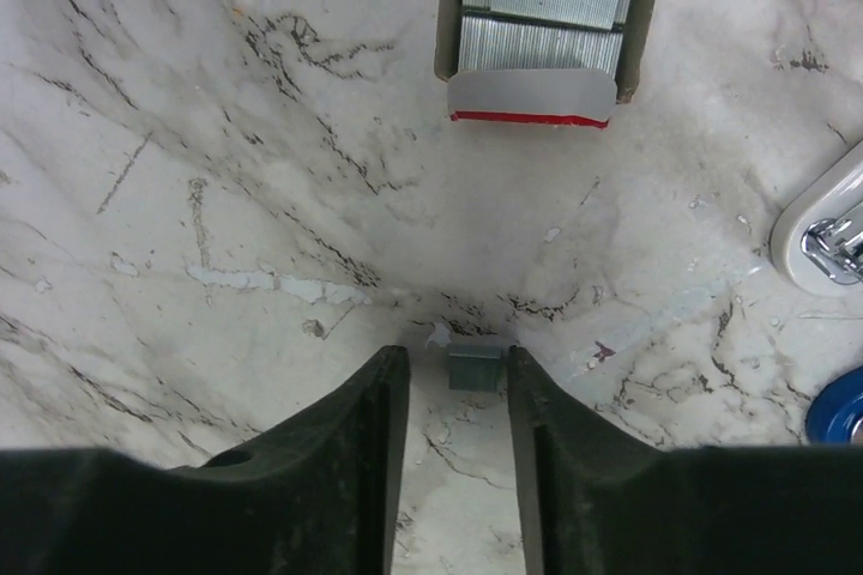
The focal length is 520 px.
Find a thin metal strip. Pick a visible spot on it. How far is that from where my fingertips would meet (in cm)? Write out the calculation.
Where the fingertips would meet: at (456, 356), depth ≈ 14.9 cm
Thin metal strip: at (505, 44), depth ≈ 11.4 cm
Ahead = object depth - fingertip depth = 11.4 - 14.9 = -3.5 cm
Right of the fingertips ≈ 1.2 cm
Down from the fingertips ≈ -7.3 cm
Distance = √(ahead² + right² + down²) = √((-3.5)² + 1.2² + (-7.3)²) = 8.2 cm
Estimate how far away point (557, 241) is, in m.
0.135
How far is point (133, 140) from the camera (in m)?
0.135
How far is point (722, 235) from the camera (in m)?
0.130
